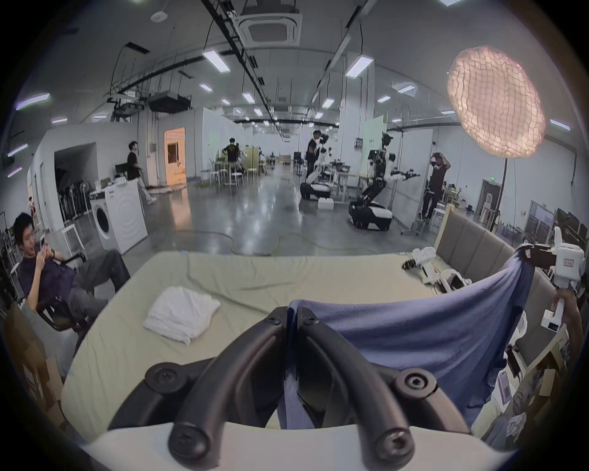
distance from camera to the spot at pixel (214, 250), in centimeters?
Roughly 181.9 cm.

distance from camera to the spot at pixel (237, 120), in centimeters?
Roughly 552.5 cm.

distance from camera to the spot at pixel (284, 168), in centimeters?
Roughly 610.4 cm.

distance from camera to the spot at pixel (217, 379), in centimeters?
Roughly 4.3 cm.

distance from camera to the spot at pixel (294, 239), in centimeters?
Roughly 220.7 cm.

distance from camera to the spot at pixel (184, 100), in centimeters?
Roughly 414.1 cm.

